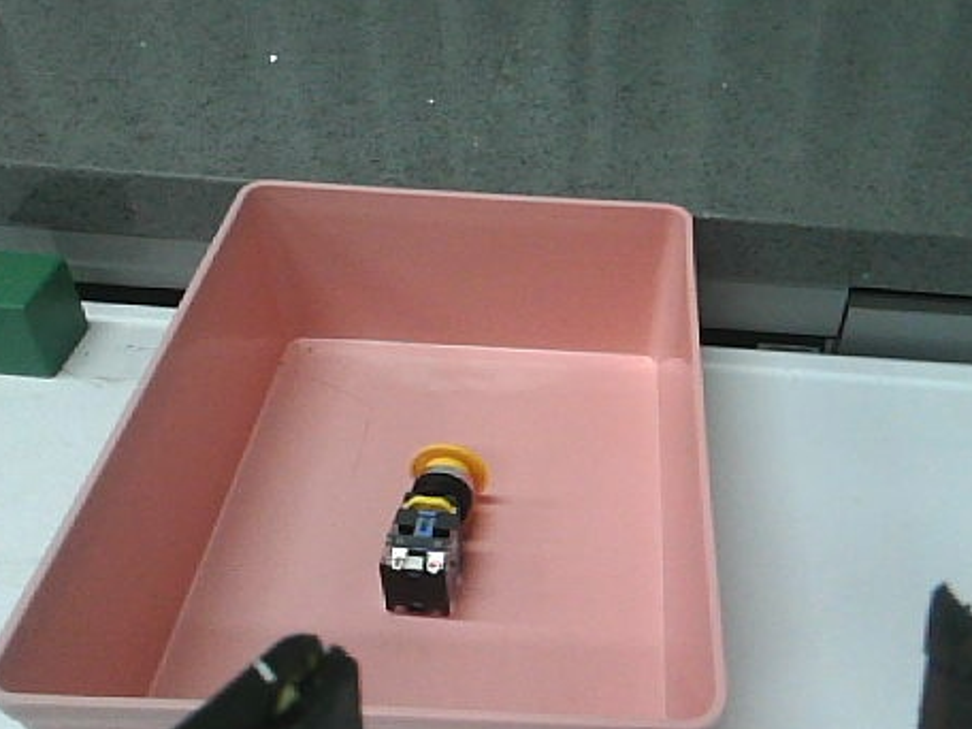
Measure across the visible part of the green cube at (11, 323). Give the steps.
Actual span ~ 6.6 cm
Edge pixels: (8, 372), (17, 253)
Span in pixels = sqrt((17 - 8)**2 + (372 - 253)**2) = 119 px
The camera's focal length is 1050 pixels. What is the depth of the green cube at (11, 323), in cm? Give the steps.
Depth = focal length * actual span / span in pixels = 1050 * 6.6 / 119 = 58.2 cm
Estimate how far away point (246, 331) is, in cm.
54.9
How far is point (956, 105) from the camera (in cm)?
69.6
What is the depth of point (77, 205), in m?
0.59
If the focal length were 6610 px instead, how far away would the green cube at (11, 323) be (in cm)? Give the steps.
Depth = focal length * actual span / span in pixels = 6610 * 6.6 / 119 = 366.6 cm
